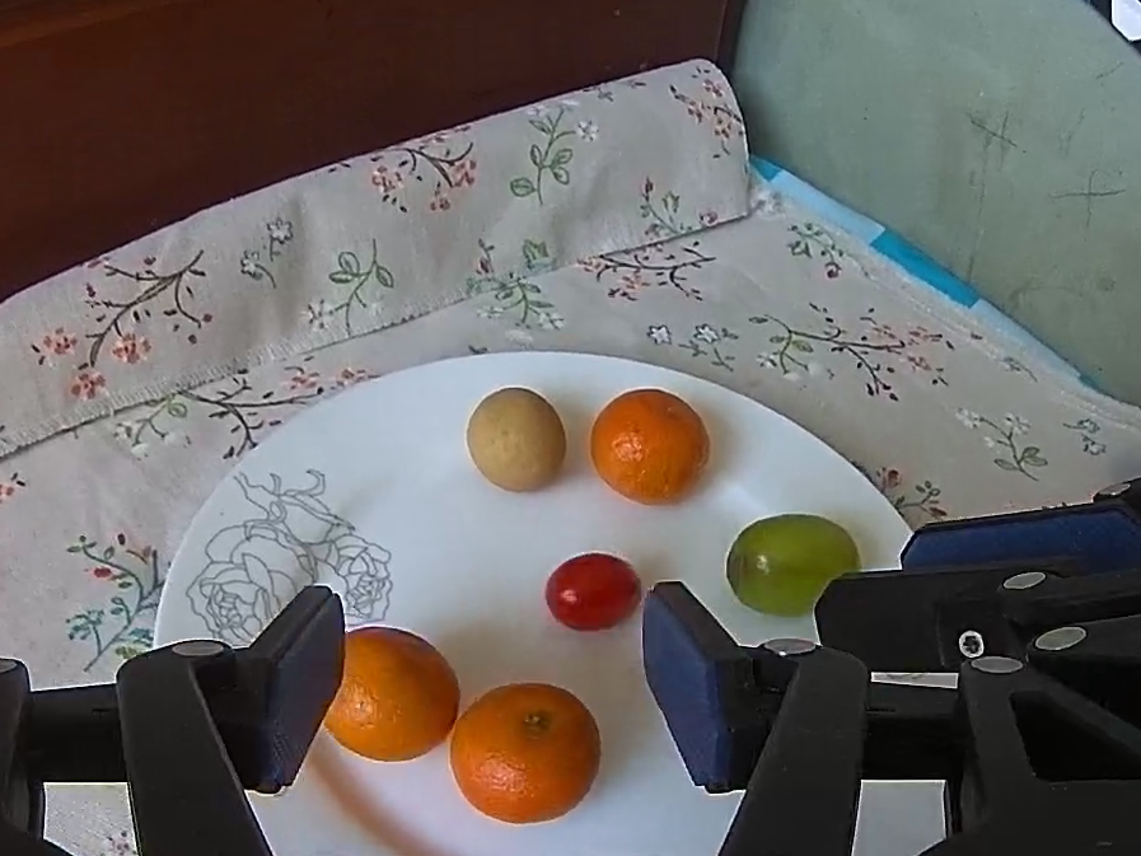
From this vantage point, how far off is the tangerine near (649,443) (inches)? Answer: About 10.0in.
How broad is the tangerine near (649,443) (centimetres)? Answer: I'd estimate 3.3cm.
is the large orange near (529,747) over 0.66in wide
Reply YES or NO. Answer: YES
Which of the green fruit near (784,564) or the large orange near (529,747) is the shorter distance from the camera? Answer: The large orange is closest.
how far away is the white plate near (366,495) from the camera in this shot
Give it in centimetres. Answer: 25.9cm.
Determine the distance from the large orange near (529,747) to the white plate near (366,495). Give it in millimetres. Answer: Close to 98mm.
